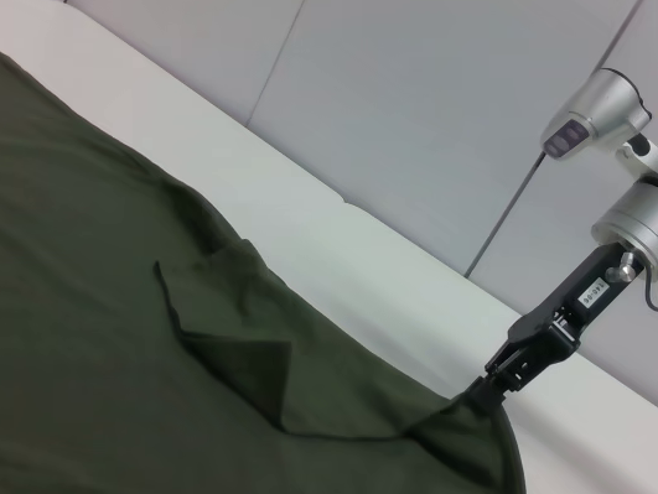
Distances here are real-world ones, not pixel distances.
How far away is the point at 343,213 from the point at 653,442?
0.421 metres

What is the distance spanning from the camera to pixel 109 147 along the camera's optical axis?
730 mm

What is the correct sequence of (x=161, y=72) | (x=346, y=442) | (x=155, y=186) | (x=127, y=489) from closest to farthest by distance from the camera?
(x=127, y=489) < (x=346, y=442) < (x=155, y=186) < (x=161, y=72)

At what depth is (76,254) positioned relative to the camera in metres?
0.526

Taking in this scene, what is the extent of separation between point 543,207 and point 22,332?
62.7cm

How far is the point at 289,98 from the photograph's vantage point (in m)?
1.028

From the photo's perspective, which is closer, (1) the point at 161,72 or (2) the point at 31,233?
(2) the point at 31,233

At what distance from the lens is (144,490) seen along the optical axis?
1.171 ft

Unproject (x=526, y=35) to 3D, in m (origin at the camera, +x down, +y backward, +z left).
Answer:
(-0.241, -0.871, -0.223)

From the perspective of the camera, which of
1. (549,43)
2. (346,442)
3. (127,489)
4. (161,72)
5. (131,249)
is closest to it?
(127,489)

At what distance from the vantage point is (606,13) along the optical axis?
32.67 inches

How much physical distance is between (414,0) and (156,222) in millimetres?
475

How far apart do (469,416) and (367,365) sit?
0.083 m

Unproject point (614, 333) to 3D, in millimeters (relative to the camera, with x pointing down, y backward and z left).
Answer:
(98, -859, -321)

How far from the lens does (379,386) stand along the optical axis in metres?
0.544

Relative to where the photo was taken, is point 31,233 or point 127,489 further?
point 31,233

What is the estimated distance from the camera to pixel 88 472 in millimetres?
351

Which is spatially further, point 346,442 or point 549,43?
point 549,43

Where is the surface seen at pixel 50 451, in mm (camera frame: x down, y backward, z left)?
(95, -351, 130)

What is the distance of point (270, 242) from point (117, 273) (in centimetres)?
21.8

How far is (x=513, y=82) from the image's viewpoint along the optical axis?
2.894 ft

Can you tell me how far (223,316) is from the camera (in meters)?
0.547

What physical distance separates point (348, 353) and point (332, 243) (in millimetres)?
254
